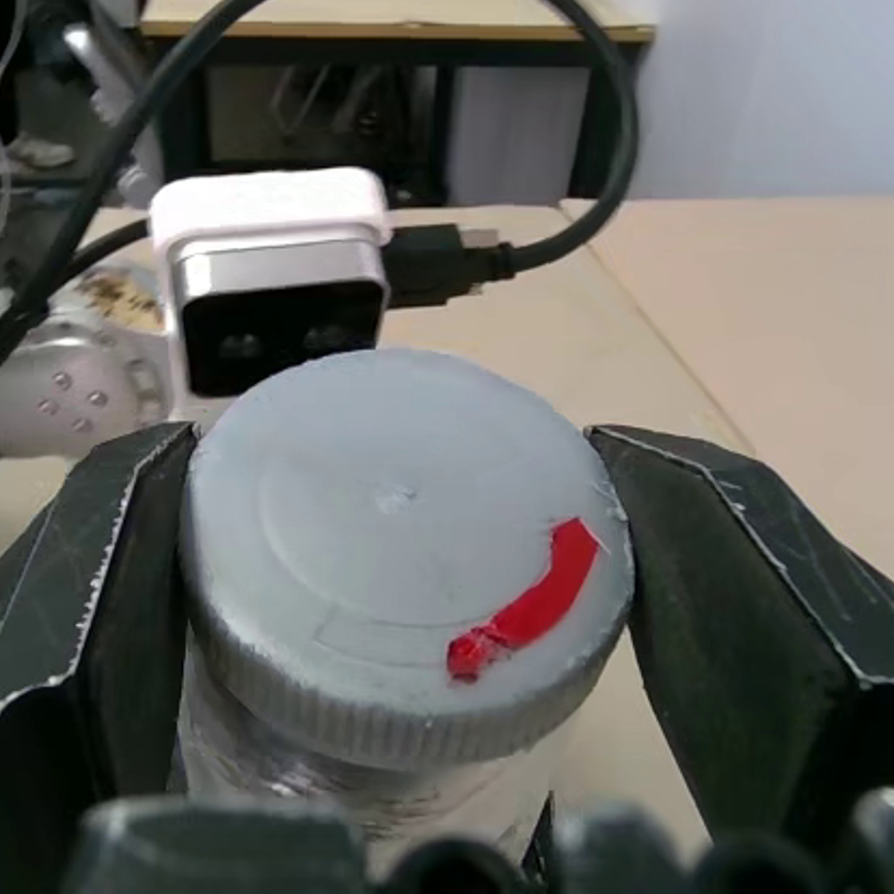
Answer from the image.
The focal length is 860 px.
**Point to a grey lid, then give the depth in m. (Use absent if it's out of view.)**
396,549, 0.082 m

